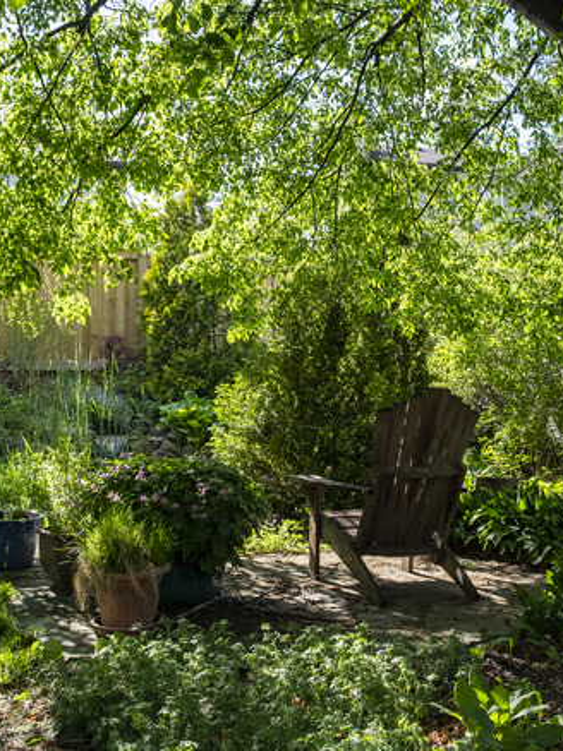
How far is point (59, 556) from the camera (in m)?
4.301
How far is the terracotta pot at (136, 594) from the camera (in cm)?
356.2
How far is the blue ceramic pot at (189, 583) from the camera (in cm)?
405.5
